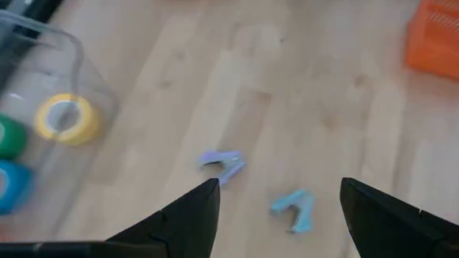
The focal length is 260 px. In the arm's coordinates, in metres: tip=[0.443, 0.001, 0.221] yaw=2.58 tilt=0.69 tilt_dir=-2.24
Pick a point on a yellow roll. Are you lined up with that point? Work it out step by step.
Yellow roll: pixel (68, 119)
Where the gripper would land, going straight down: (248, 216)
Gap right in the image ≈ -0.221 m
Gap up in the image ≈ 0.109 m
Image right, in the arm's axes = (cos(yaw), sin(yaw)) = (cos(2.58), sin(2.58)) = (-0.846, 0.533)
Image up, in the arm's axes = (-sin(yaw), cos(yaw)) = (-0.533, -0.846)
Move = gap right * image right + gap up * image up = -0.221 * (-0.846, 0.533) + 0.109 * (-0.533, -0.846) = (0.129, -0.210) m
Target = tip + move = (0.443, 0.001) + (0.129, -0.210) = (0.572, -0.209) m
Length of the move = sqrt(0.129^2 + (-0.210)^2) = 0.246 m
Lined up (within 0.02 m)? 0.246 >= 0.02, so no
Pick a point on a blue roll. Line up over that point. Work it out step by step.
Blue roll: pixel (12, 187)
Where the gripper would land, going straight down: (248, 216)
Gap right in the image ≈ -0.266 m
Gap up in the image ≈ 0.028 m
Image right, in the arm's axes = (cos(yaw), sin(yaw)) = (cos(2.58), sin(2.58)) = (-0.846, 0.533)
Image up, in the arm's axes = (-sin(yaw), cos(yaw)) = (-0.533, -0.846)
Move = gap right * image right + gap up * image up = -0.266 * (-0.846, 0.533) + 0.028 * (-0.533, -0.846) = (0.210, -0.165) m
Target = tip + move = (0.443, 0.001) + (0.210, -0.165) = (0.653, -0.164) m
Length of the move = sqrt(0.210^2 + (-0.165)^2) = 0.267 m
Lined up already (within 0.02 m)? 0.267 >= 0.02, so no
